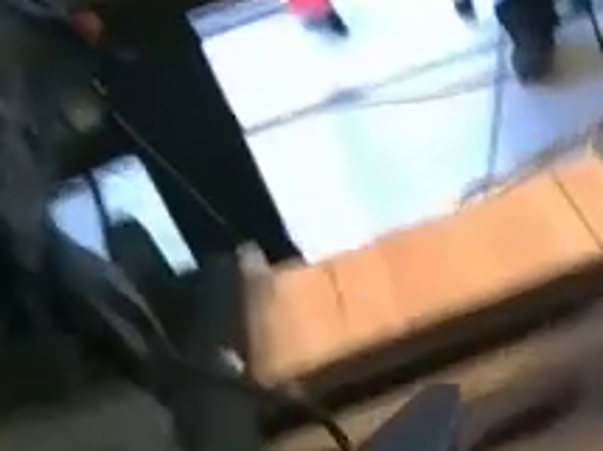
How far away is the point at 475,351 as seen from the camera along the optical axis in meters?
0.39

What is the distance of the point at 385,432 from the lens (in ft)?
0.29

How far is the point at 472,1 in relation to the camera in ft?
8.02

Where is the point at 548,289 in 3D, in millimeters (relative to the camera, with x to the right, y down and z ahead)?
(108, 28, 385)

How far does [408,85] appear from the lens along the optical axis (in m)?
2.21

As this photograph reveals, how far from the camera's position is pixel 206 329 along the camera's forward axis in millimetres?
418

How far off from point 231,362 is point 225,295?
0.05 meters

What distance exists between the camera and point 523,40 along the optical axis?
207.3cm

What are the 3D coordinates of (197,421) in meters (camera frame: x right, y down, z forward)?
(-0.039, 0.078, 0.371)

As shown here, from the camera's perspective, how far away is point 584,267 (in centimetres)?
38.5

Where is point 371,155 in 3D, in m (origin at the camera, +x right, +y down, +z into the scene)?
(0.160, -0.152, 2.002)

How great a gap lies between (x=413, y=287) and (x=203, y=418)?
11.0 centimetres

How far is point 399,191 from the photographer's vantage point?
1843mm

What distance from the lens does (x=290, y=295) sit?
0.44m
